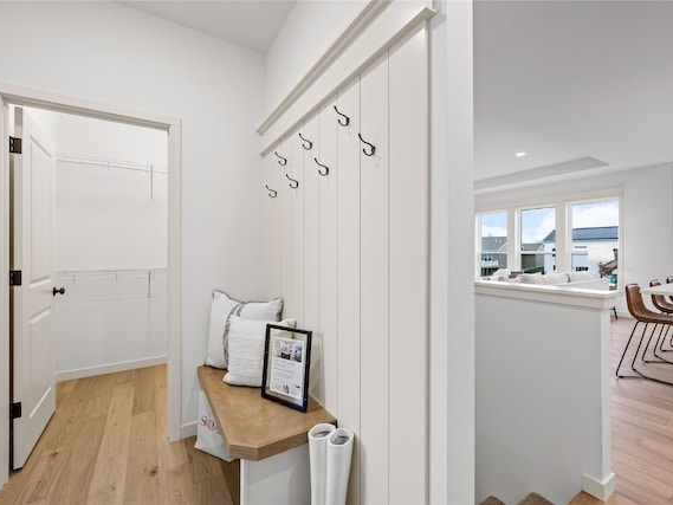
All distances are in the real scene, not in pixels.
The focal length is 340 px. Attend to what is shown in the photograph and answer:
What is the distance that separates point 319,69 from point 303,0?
2.04ft

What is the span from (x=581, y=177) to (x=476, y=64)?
4.86m

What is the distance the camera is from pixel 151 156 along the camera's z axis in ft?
11.6

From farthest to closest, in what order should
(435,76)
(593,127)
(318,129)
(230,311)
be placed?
1. (593,127)
2. (230,311)
3. (318,129)
4. (435,76)

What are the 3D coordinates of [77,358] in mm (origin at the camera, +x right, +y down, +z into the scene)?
(-2351, 967, 3157)

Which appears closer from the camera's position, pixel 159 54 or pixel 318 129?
pixel 318 129

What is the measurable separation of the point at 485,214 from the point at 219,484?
7.93m

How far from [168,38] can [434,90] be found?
78.6 inches

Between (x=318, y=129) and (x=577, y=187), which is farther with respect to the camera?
(x=577, y=187)

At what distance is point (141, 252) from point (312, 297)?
2.59 meters

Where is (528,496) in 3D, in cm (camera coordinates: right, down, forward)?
(105, 133, 184)

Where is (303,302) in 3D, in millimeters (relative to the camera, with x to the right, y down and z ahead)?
(-172, 260, 1791)

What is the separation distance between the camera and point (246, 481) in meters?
1.30

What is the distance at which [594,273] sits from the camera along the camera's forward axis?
487 cm

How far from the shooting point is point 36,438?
209cm

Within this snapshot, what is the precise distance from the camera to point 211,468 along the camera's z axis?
1.88 metres

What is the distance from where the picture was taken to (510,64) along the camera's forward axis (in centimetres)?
269

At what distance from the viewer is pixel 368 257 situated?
1.26 meters

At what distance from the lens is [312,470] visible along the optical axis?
1296 mm

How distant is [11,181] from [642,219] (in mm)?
7765

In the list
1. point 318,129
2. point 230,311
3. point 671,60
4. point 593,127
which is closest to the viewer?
point 318,129

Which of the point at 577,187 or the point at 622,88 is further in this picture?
the point at 577,187

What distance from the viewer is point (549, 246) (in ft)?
22.6
